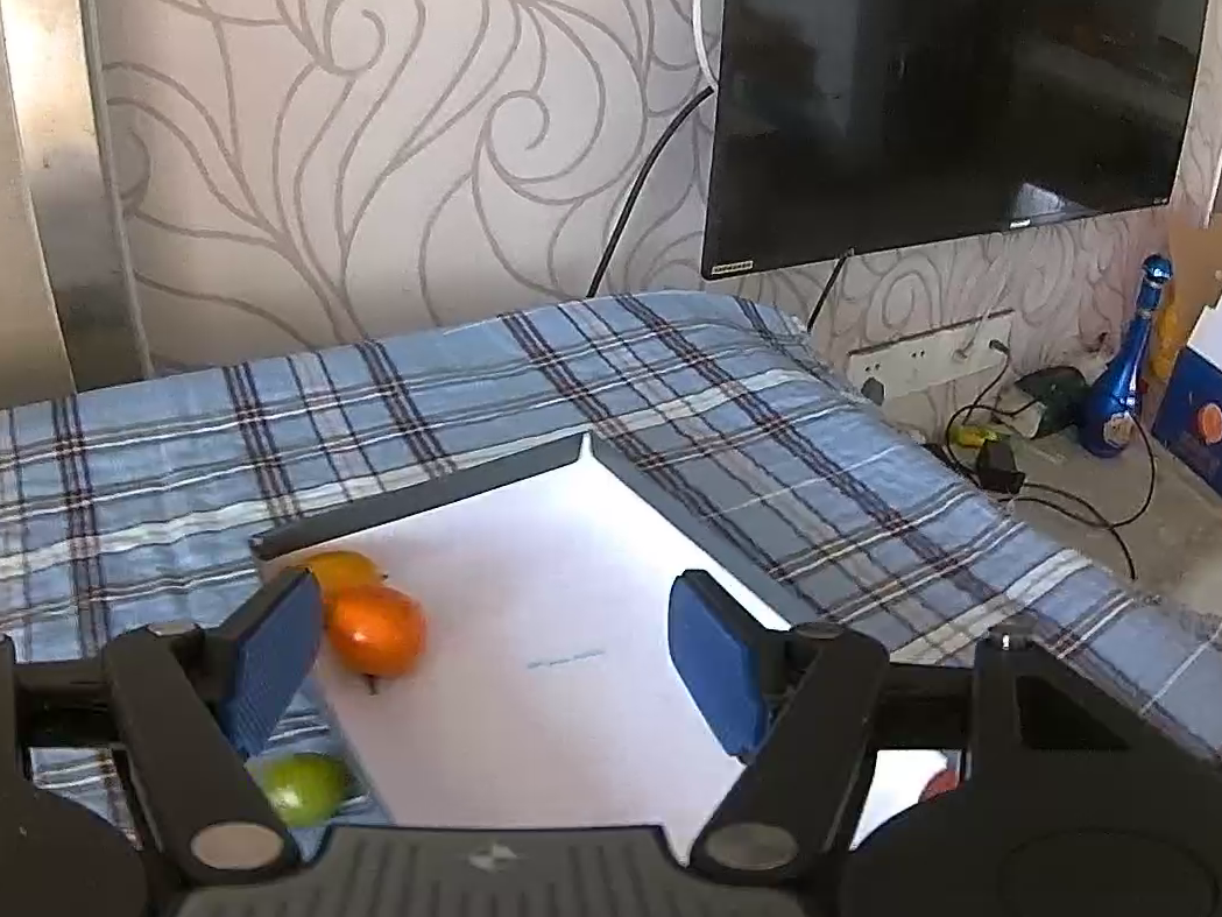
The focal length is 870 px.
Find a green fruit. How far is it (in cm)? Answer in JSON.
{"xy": [308, 785], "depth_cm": 27.4}
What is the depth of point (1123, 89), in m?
0.847
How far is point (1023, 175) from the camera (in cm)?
83.1
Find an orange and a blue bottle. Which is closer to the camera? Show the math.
Orange: pixel (372, 622), depth ~ 32.3 cm
Blue bottle: pixel (1110, 407), depth ~ 104.7 cm
Comparison: 32.3 < 104.7
Closer to the camera: orange
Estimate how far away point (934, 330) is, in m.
1.016
